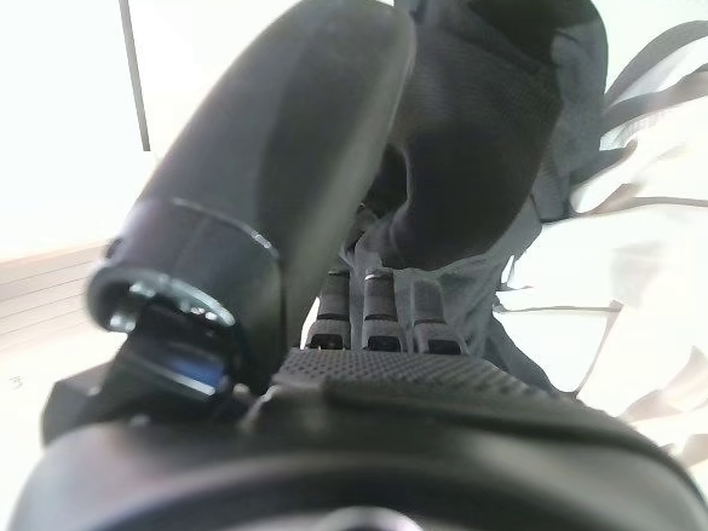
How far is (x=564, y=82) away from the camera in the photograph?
0.550 feet

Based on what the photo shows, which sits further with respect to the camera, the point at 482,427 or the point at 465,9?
the point at 465,9

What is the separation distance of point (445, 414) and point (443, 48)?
168 millimetres

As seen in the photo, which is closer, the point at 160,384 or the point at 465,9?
the point at 160,384

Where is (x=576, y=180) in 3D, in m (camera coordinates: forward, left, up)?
(0.213, -0.122, 0.047)

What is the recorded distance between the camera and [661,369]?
0.711 feet

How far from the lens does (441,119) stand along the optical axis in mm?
171

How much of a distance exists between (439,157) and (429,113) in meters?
0.021

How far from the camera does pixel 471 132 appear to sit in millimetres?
172

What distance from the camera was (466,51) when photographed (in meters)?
0.168

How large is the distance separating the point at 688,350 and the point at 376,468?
0.237 meters

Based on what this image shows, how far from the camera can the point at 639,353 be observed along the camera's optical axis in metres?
0.223

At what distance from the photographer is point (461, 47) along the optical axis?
0.551 ft

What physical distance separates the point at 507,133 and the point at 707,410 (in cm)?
17.7

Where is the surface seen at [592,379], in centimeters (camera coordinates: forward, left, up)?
(24.8, -14.9, -7.1)

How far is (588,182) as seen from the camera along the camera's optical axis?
0.690ft
